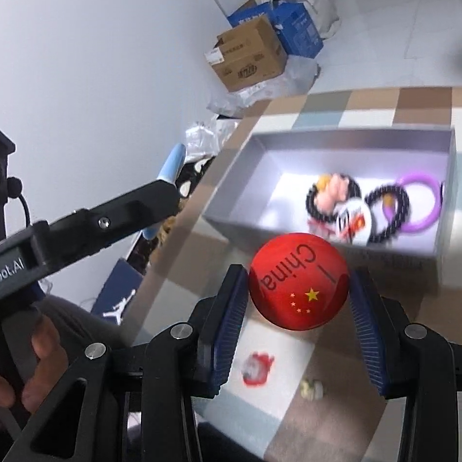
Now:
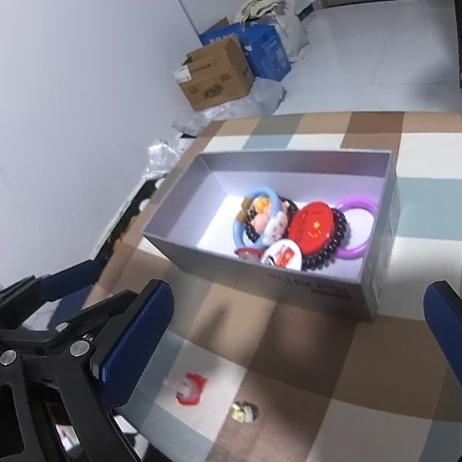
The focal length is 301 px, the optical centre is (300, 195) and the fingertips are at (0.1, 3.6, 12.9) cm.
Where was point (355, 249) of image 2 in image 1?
[417, 224]
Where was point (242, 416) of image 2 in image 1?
[312, 393]
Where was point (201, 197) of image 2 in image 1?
[258, 176]
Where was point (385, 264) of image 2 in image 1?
[448, 238]
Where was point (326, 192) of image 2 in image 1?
[385, 168]
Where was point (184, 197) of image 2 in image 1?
[242, 177]
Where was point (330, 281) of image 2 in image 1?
[406, 256]
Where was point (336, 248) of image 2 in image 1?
[401, 224]
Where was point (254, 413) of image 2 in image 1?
[323, 390]
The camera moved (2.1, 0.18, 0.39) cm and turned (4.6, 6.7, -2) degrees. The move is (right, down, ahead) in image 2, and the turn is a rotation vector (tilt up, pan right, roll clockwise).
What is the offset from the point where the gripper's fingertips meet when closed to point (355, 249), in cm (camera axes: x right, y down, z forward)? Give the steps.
Match in image 1: (417, 224)
Lens distortion: too large to triangulate
Estimated depth ≈ 20.2 cm
Right of the camera = (x − centre x) × depth ÷ focal length = (355 − 300) × 20.2 ÷ 301 = 3.7 cm
Down from the camera = (y − centre y) × depth ÷ focal length = (249 − 195) × 20.2 ÷ 301 = 3.6 cm
Offset = (right, down, depth) − fingertips = (3.7, 3.6, 20.2) − (0.1, 3.6, 12.9) = (3.6, 0.0, 7.3) cm
Between the fingers? no
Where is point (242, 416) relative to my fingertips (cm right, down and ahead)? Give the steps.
Match in image 1: (312, 393)
Lens distortion: too large to triangulate
Estimated depth ≈ 14.9 cm
Right of the camera ≈ -3.6 cm
Down from the camera ≈ 13.9 cm
Offset = (right, down, depth) − fingertips = (-3.6, 13.9, 14.9) − (0.1, 3.6, 12.9) = (-3.7, 10.3, 2.0) cm
Between the fingers? no
